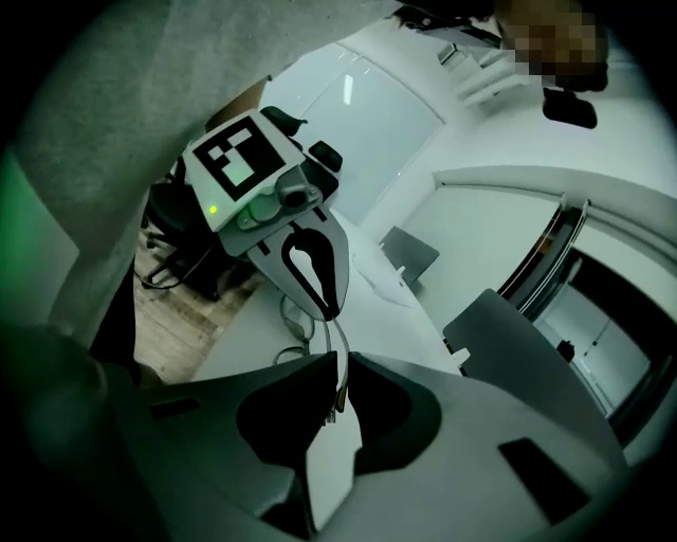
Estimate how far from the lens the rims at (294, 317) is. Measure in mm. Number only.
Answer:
180
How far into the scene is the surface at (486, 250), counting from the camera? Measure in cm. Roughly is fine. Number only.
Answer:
74
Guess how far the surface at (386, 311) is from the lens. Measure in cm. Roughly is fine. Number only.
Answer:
38
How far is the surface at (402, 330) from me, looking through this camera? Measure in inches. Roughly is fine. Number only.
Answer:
14
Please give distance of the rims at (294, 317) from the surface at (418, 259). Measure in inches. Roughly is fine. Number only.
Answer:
36
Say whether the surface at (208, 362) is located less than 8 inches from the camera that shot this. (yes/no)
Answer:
Yes.
